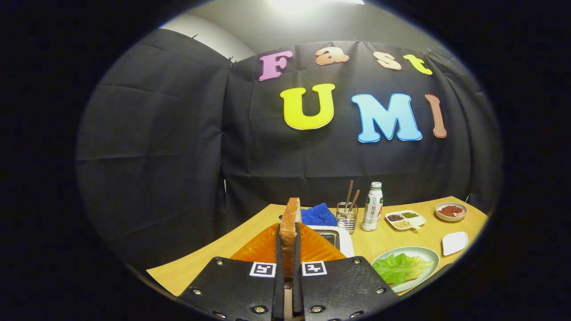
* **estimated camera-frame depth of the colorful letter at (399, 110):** 54.8 centimetres
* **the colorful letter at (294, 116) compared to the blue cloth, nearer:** the blue cloth
